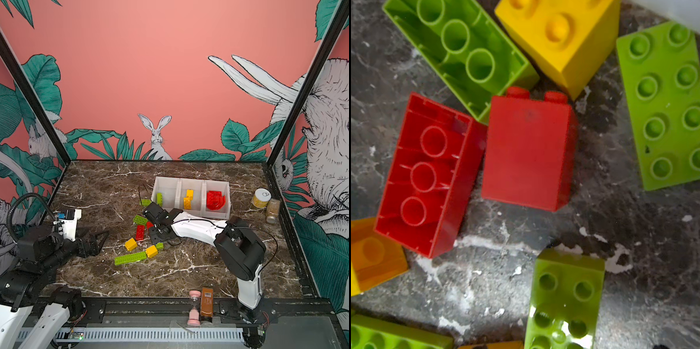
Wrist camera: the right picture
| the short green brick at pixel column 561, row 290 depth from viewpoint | 11.5 cm |
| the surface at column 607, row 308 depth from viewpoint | 12.7 cm |
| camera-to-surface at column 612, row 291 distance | 12.7 cm |
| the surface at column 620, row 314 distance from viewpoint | 12.5 cm |
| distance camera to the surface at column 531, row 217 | 14.0 cm |
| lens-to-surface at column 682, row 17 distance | 9.4 cm |
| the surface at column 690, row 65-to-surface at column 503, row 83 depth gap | 2.5 cm |
